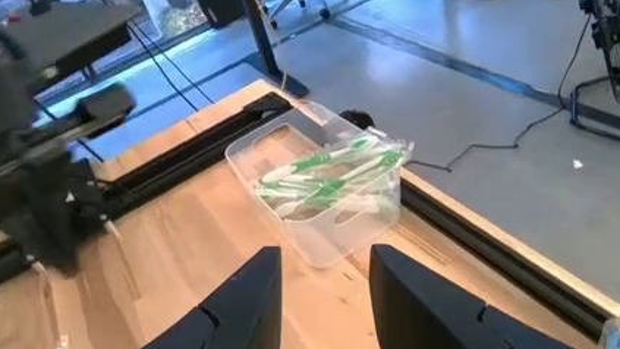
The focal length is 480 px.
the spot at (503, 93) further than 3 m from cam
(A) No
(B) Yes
(A) No
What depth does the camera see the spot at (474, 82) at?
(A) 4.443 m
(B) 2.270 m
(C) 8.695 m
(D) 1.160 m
(B) 2.270 m
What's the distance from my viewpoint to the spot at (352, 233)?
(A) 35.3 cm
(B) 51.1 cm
(B) 51.1 cm
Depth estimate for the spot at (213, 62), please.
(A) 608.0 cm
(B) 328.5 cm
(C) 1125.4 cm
(B) 328.5 cm
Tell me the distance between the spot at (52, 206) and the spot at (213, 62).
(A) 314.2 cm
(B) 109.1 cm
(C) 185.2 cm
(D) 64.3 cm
(A) 314.2 cm
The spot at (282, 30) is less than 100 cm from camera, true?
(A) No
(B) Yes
(A) No
